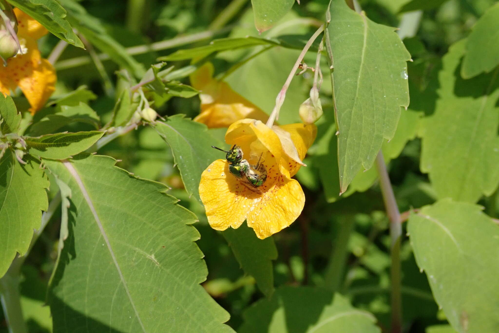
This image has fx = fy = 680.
Going straight from the thin plant stalk located at [290, 78] to the yellow flower located at [275, 187] covers 2 centimeters.
Of the pair the shaded leaf located at [218, 48] and the thin plant stalk located at [290, 78], the one farther out is the shaded leaf.
The real-world distance between the small green leaflet located at [62, 144] and the green metallic bee located at [245, 169] is approximately 4 centimeters.
The yellow flower located at [275, 187] has a depth from the camera of 14 centimeters.
